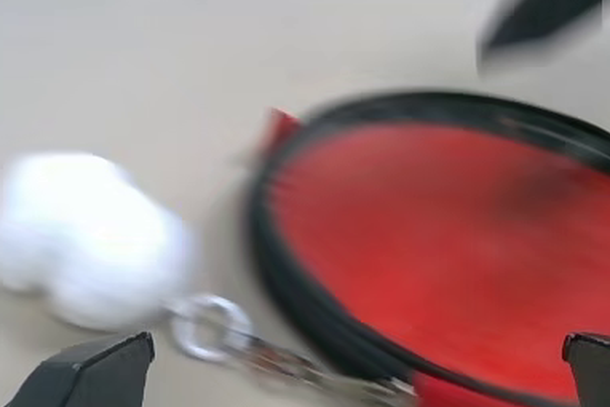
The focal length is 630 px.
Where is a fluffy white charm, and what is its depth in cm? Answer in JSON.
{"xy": [74, 233], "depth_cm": 17.2}
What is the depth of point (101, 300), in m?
0.17
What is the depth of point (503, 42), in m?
0.22
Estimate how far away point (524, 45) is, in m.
0.23
